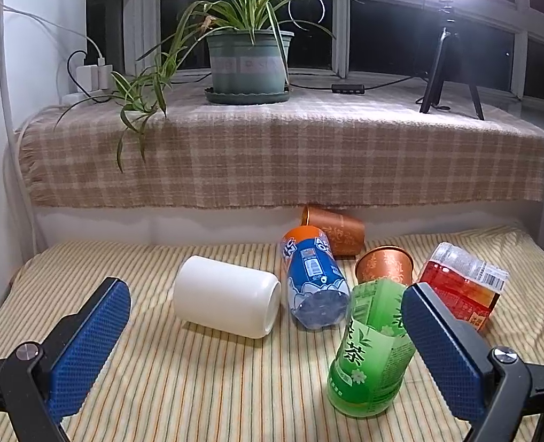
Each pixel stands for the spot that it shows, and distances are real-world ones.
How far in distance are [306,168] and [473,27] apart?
119.3 centimetres

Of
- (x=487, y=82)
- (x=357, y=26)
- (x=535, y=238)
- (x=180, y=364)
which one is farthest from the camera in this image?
(x=487, y=82)

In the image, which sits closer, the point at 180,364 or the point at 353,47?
the point at 180,364

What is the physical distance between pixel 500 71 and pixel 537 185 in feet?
3.25

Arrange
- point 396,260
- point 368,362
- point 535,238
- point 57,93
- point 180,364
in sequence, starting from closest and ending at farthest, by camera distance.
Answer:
point 368,362 < point 180,364 < point 396,260 < point 57,93 < point 535,238

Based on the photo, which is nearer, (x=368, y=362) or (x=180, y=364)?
(x=368, y=362)

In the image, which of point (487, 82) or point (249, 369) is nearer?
point (249, 369)

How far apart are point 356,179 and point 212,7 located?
1.101 ft

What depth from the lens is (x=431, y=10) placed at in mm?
963

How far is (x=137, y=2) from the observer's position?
2.837 feet

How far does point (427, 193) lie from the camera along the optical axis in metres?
0.48

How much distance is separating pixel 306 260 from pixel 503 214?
1.431 ft

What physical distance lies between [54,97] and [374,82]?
1.01m

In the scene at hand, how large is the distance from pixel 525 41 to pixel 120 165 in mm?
1616

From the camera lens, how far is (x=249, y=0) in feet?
1.39

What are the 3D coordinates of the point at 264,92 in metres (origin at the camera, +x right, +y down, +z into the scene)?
(-0.011, -0.201, 0.490)

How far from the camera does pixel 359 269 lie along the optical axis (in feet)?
1.24

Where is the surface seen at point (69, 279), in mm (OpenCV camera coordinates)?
(-283, 89, 395)

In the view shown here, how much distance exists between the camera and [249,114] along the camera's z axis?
415mm

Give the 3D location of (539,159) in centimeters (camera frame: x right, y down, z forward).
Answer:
(50.3, -10.0, 45.5)

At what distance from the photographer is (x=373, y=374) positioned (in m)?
0.22

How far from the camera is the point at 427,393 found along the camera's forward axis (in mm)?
263

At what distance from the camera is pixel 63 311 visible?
341mm
